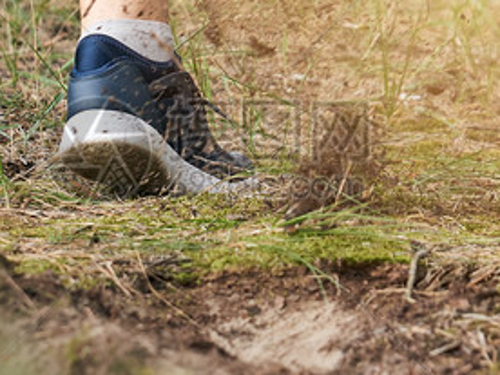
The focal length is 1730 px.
Query: narrower than 0.2 m, the navy blue sneaker?
Result: yes
Query: Give the depth of the navy blue sneaker relative to the camera. [metres] Tell me briefly.
Result: Maybe 1.47 m.
